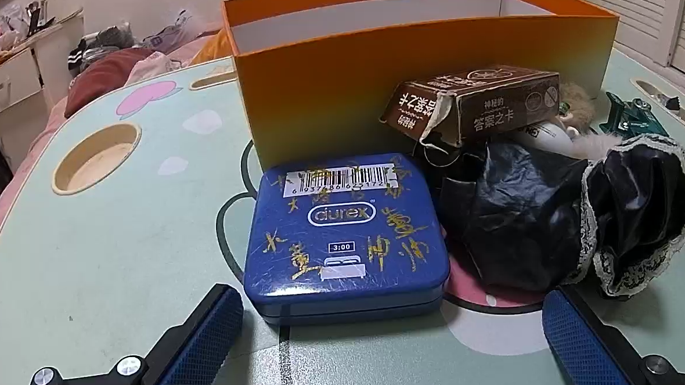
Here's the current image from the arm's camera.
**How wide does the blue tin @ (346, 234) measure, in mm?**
The blue tin @ (346, 234): about 62 mm.

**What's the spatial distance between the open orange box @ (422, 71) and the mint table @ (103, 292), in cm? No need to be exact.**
The distance is about 17 cm.

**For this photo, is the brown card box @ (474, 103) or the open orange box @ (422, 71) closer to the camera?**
The brown card box, I think.

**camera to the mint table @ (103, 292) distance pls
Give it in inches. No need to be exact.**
Its depth is about 4 in.

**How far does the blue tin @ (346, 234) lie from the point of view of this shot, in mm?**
It's 111 mm away.

